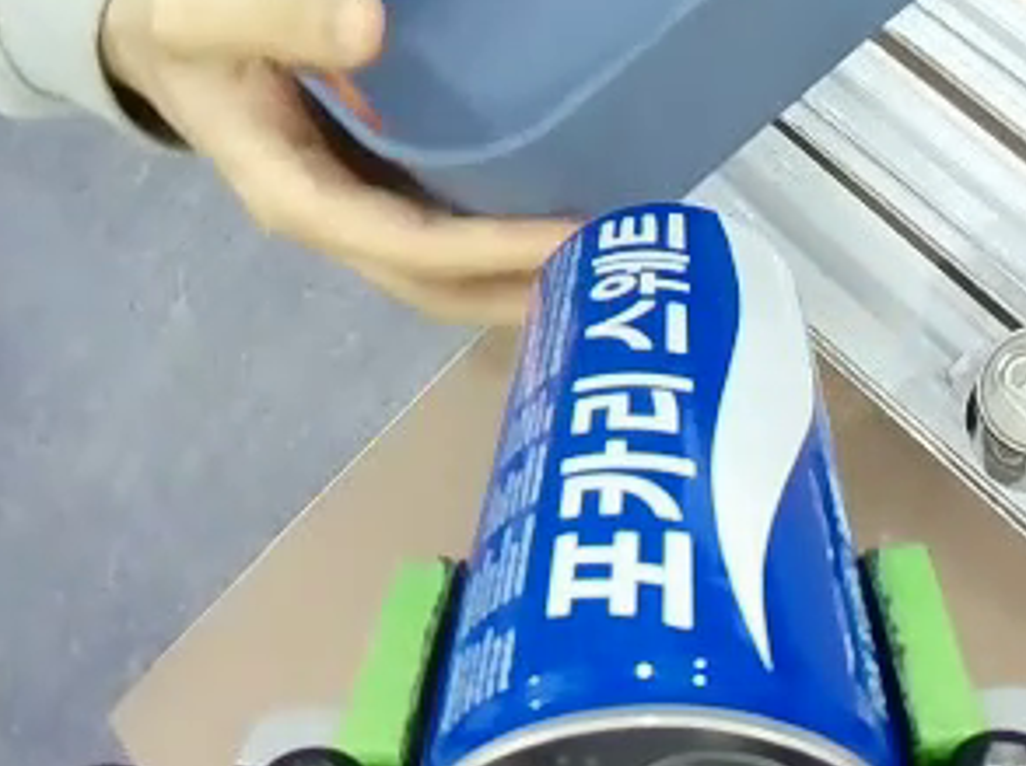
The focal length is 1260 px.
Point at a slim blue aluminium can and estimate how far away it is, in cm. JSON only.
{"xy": [667, 764], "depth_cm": 10.1}
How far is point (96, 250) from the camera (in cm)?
179.3
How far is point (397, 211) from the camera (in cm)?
33.6
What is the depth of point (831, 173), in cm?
64.8
